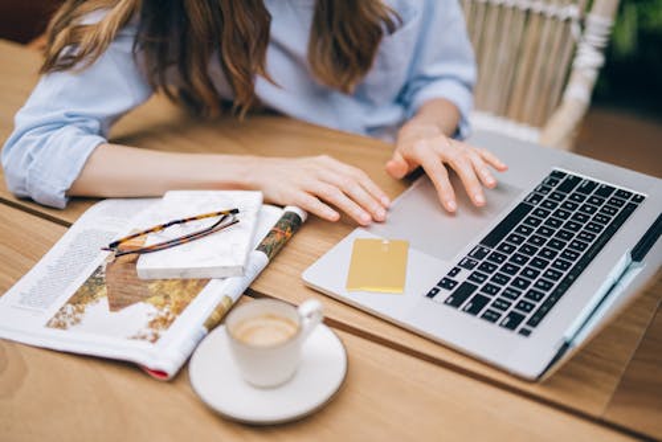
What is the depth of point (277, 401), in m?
0.56
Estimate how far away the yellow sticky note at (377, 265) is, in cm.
71.0
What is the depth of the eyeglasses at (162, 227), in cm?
73.7
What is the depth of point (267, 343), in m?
0.55
